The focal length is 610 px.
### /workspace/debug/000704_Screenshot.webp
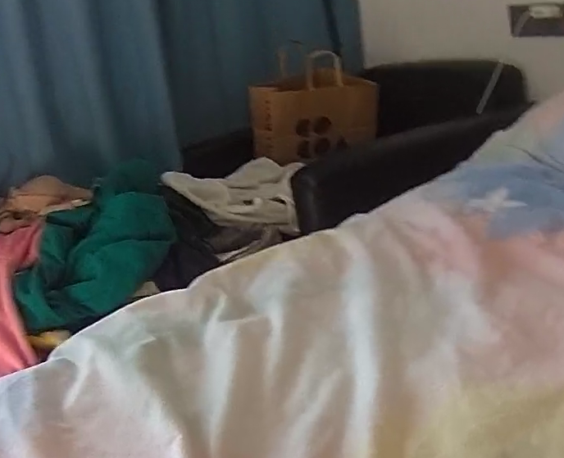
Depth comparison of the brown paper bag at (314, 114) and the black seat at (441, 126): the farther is the brown paper bag.
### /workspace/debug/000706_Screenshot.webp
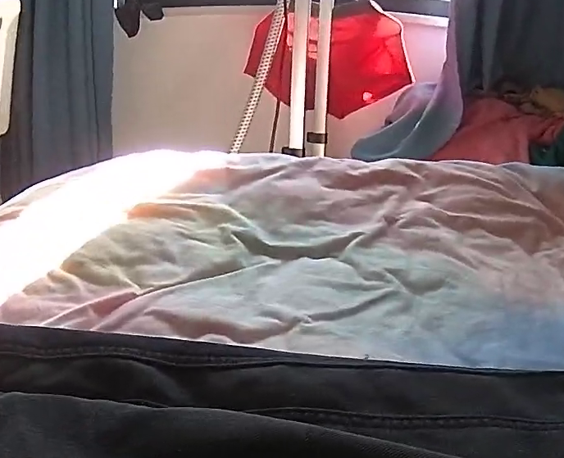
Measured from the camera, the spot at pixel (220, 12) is 1.82 m away.
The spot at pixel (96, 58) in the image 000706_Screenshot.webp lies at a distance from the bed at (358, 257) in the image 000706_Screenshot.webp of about 1.54 m.
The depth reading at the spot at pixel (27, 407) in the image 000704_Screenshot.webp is 0.42 m.
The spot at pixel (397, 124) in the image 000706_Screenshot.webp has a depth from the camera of 1.55 m.
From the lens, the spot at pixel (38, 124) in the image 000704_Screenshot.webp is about 1.43 m away.
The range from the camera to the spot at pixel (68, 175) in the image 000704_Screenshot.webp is 1.50 m.
